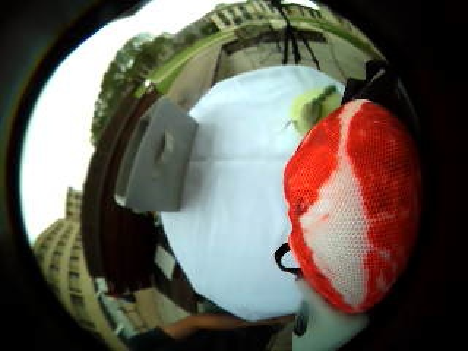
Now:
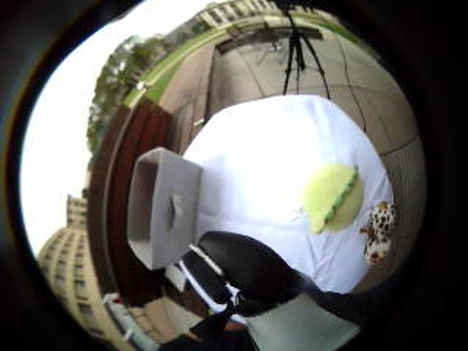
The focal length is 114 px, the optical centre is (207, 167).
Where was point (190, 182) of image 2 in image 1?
[185, 131]
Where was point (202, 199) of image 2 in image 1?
[195, 149]
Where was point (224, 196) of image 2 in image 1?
[217, 140]
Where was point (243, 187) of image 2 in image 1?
[235, 128]
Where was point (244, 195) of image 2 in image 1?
[237, 134]
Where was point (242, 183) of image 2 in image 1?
[234, 125]
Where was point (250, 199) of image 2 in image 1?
[243, 137]
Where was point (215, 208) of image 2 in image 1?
[207, 152]
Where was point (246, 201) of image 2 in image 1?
[239, 139]
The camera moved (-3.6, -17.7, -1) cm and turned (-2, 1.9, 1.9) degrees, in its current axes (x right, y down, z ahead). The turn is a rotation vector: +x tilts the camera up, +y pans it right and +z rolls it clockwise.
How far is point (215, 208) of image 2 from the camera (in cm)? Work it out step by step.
Same point in image 1: (207, 152)
Lens distortion: small
Without the rotation = (207, 152) rotated by (2, -1.9, -1.9) degrees = (203, 148)
Parallax in y = 148 − 208 = -60 px
Pixels from centre = 148 − 167 = -19 px
Depth = (focal length × move down − pixels from centre × move ahead) ÷ parallax = (114 × (-17.7) − (-19) × (-1)) ÷ (-60) = (-2017.8 − 19) ÷ (-60) = -2036.8 ÷ (-60) = 33.9 cm
